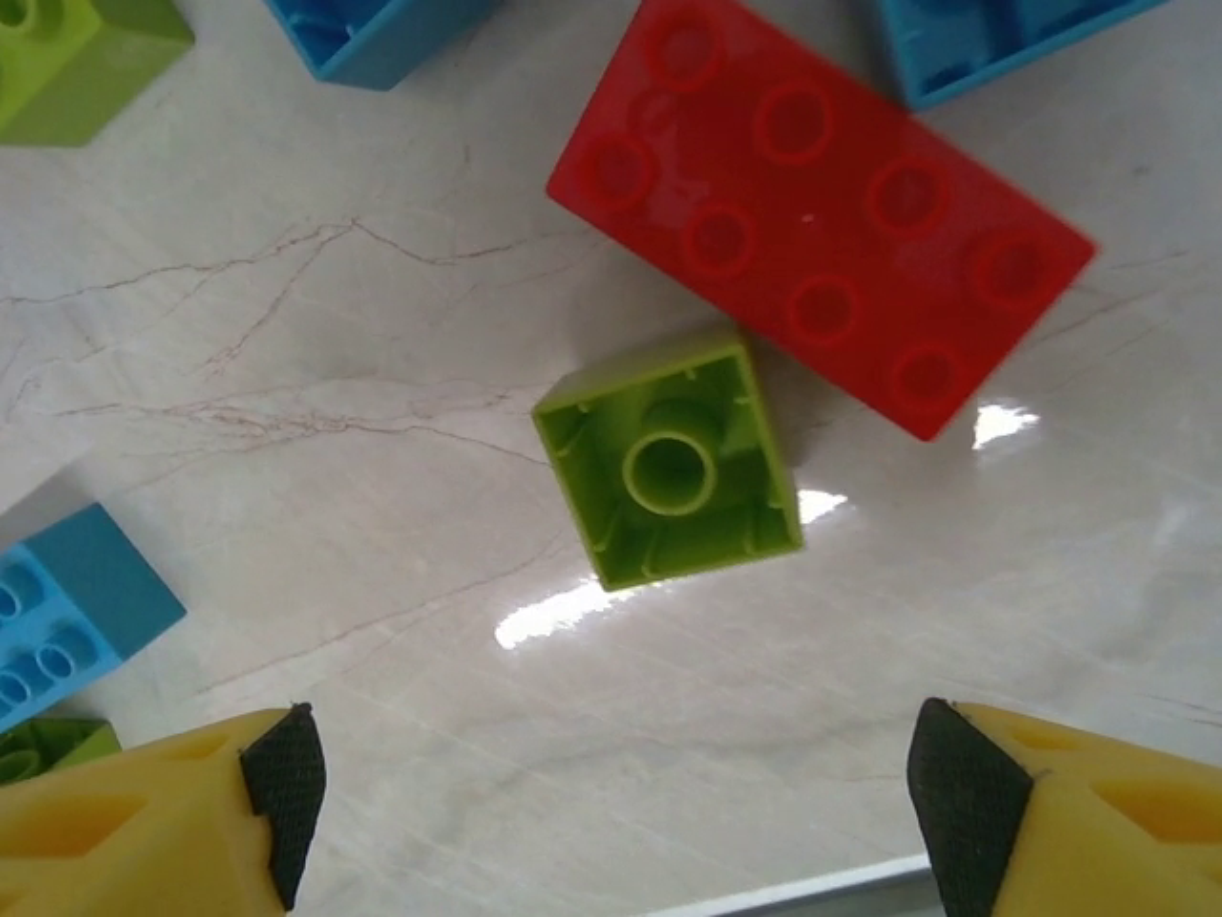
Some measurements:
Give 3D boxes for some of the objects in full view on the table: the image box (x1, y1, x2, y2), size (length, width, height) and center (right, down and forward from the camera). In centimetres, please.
- green toy brick: [533, 327, 802, 590]; [3.3, 3.2, 2.3]; [1.0, -0.2, 11.8] cm

